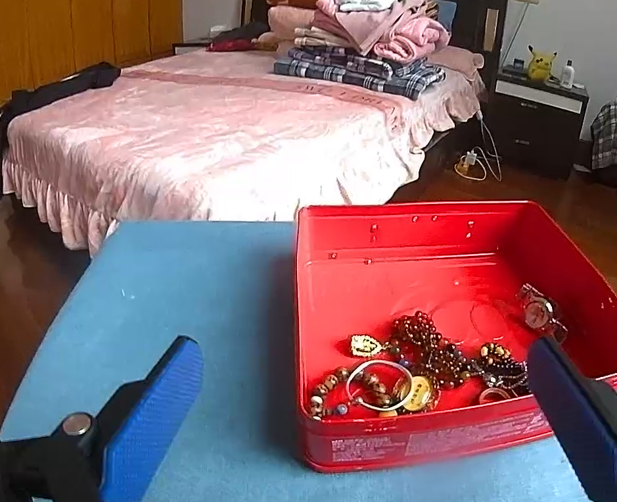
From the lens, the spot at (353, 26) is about 1.2 metres away.
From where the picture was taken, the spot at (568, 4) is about 1.6 metres away.
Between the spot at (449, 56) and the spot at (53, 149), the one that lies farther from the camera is the spot at (449, 56).
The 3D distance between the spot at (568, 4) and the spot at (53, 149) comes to 2.5 metres.
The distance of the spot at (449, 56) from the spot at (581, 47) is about 0.8 metres.
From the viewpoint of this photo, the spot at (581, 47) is 1.6 metres away.
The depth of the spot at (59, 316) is 0.4 metres.
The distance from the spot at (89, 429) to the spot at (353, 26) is 1.4 metres.
